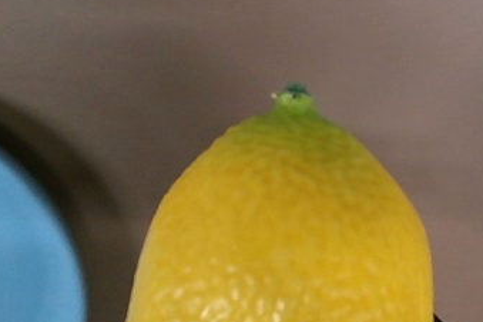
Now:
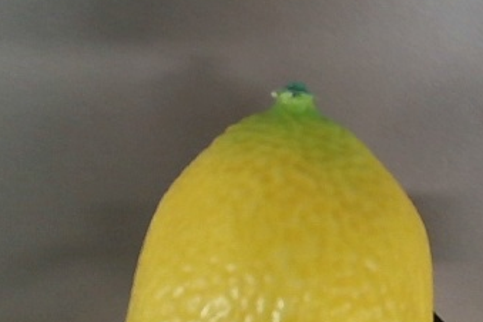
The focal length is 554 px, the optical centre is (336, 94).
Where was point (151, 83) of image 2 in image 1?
out of view
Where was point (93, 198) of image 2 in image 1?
out of view
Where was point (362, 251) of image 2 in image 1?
moved
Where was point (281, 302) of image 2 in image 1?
moved
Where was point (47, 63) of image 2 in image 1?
out of view
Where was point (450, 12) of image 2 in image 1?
out of view
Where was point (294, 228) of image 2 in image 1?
moved
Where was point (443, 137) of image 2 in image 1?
out of view
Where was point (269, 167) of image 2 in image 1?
moved
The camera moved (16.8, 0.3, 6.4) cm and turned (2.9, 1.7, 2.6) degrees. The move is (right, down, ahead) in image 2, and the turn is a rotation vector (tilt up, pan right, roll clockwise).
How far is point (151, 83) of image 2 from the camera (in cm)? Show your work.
Same point in image 1: out of view, so can't triangulate
Depth by eye ≈ 18.6 cm
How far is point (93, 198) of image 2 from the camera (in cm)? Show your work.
Same point in image 1: out of view, so can't triangulate
Depth by eye ≈ 19.6 cm
